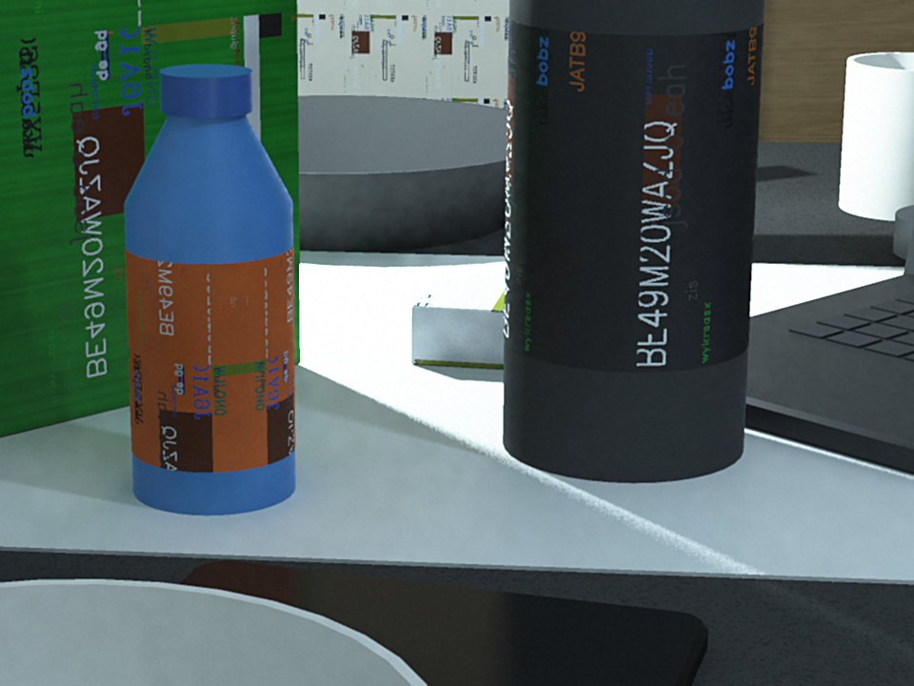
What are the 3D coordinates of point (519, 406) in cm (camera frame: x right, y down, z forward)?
(2.2, 2.2, 78.1)

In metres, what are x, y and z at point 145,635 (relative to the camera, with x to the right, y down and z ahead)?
(-0.070, 0.066, 0.497)

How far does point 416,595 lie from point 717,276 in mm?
177

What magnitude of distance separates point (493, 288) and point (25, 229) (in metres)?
0.217

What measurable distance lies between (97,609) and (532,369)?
298 millimetres

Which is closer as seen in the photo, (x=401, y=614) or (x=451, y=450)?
(x=401, y=614)

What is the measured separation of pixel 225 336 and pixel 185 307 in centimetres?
1.6

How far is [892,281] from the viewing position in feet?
3.282

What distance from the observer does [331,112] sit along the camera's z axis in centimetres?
129.1

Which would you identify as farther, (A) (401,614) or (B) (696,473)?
(B) (696,473)

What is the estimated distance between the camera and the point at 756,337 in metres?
0.905

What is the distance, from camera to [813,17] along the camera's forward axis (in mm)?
3207

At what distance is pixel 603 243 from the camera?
2.438 feet

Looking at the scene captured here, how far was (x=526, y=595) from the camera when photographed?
0.645 m

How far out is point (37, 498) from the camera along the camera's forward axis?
0.743 m

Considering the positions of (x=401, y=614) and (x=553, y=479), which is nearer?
(x=401, y=614)

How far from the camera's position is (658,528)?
72.1 centimetres

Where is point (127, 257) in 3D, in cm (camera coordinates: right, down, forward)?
(-10.8, -2.8, 72.4)

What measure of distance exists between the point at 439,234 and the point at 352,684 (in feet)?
2.157

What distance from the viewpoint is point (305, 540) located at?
2.320 feet

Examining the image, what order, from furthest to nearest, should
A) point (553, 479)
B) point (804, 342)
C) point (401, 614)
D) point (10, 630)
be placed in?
point (804, 342), point (553, 479), point (401, 614), point (10, 630)

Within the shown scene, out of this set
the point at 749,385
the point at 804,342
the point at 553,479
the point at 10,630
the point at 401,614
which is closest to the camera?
the point at 10,630

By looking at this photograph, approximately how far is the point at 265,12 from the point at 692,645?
0.351m
